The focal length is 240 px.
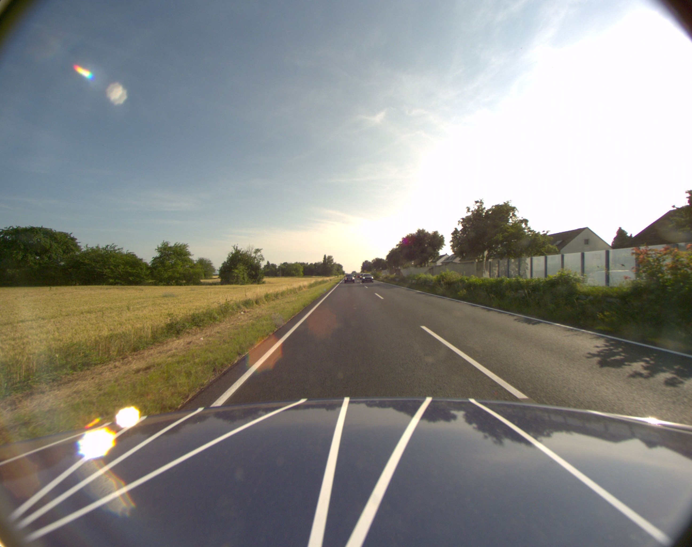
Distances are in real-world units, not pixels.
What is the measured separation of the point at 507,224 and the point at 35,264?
81156 millimetres

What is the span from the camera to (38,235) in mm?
42312

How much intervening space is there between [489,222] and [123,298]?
48.5 meters

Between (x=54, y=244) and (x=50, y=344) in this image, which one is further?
(x=54, y=244)

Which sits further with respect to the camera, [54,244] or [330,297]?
[54,244]

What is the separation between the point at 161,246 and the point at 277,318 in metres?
53.9

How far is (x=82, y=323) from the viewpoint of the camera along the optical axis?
10244mm

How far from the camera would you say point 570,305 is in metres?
7.69

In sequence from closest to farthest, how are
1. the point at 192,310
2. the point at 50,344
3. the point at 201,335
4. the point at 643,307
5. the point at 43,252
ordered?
the point at 643,307 < the point at 50,344 < the point at 201,335 < the point at 192,310 < the point at 43,252

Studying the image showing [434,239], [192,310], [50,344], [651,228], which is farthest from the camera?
[434,239]

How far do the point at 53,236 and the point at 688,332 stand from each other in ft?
239

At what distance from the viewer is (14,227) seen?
41684 millimetres

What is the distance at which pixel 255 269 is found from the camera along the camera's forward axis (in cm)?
5234

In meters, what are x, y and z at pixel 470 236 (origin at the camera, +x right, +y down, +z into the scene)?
(20.58, -6.68, 40.70)

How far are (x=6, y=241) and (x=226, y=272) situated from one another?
3457 centimetres

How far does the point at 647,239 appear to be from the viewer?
3524 centimetres

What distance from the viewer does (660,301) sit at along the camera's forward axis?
532cm

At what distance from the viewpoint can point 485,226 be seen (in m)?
39.6

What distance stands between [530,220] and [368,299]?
4051 centimetres

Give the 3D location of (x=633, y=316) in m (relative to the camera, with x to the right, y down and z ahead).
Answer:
(6.93, 0.98, 5.89)

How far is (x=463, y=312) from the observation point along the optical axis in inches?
390

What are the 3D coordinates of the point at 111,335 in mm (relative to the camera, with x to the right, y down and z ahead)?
(-7856, 1970, 8092)
